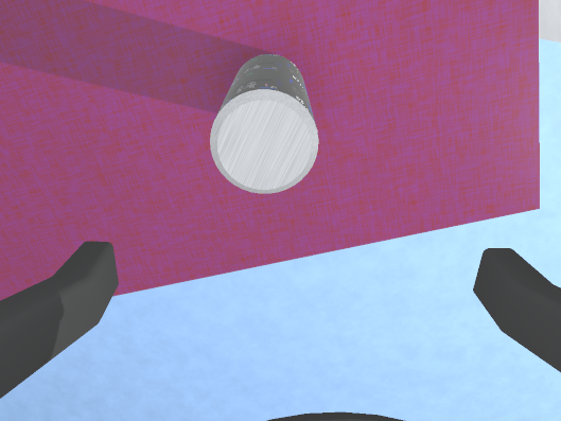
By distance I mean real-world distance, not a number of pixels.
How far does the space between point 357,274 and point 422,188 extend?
3.251ft

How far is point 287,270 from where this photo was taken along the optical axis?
4.361ft

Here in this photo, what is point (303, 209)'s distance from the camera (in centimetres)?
38.0

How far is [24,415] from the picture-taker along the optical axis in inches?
63.25

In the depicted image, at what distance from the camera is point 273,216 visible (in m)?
0.383

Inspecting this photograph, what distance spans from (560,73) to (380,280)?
2.269ft

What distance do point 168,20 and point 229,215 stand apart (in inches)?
6.27

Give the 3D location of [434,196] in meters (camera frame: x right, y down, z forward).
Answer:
(0.126, -0.011, 0.375)

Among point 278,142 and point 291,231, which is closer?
point 278,142

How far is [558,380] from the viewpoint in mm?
1520

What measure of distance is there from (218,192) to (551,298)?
293mm

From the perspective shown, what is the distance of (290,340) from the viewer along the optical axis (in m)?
1.448

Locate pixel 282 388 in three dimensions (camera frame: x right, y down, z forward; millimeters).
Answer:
(6, 606, 1542)

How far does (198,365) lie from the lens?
1.496 meters

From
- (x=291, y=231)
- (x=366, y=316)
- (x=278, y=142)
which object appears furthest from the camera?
(x=366, y=316)

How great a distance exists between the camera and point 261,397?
1560mm

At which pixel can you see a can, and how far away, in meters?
[265,127], 0.211 meters
